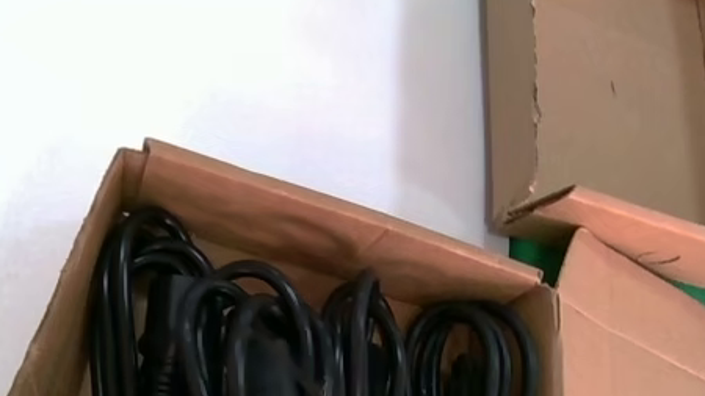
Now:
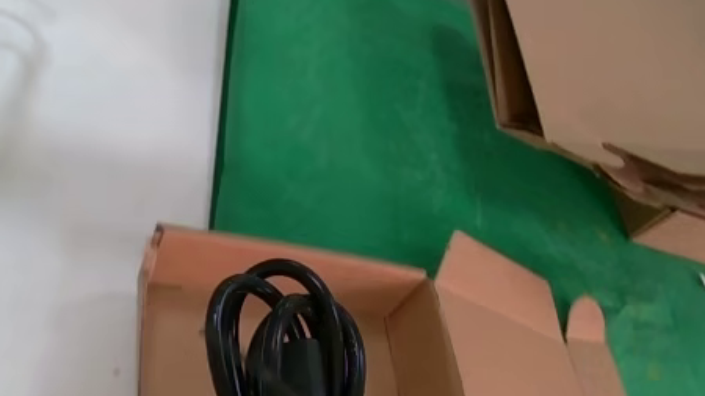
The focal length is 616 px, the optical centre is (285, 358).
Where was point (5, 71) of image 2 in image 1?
out of view
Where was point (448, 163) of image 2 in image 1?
out of view
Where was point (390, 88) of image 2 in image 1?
out of view
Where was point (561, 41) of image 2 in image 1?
out of view
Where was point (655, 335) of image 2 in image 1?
out of view
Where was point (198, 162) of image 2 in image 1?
out of view
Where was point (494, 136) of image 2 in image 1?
out of view
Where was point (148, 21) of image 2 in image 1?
out of view
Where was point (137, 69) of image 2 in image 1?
out of view
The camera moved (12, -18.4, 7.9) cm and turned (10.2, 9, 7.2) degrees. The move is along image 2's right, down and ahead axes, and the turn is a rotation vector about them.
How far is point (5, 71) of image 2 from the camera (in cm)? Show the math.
Same point in image 1: out of view, so can't triangulate
Estimated depth ≈ 41.5 cm
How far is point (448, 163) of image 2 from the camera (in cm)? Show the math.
Same point in image 1: out of view, so can't triangulate
Estimated depth ≈ 55.2 cm
